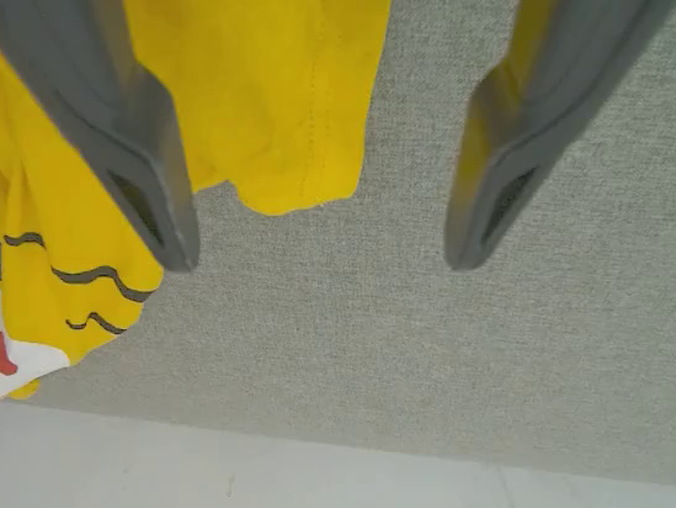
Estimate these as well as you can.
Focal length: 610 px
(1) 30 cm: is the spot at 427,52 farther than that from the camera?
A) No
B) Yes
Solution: A
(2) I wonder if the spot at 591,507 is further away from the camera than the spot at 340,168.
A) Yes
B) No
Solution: A
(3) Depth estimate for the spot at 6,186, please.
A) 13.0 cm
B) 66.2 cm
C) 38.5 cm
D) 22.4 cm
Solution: D
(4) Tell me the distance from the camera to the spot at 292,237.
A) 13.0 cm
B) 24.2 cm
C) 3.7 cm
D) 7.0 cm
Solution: B
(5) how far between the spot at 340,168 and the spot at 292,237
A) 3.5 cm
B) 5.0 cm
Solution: B
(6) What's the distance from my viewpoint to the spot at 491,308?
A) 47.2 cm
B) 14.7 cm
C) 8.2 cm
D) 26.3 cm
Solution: D
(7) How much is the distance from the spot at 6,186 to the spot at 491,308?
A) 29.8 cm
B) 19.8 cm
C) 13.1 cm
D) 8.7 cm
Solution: B
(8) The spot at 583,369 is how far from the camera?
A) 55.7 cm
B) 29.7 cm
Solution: B
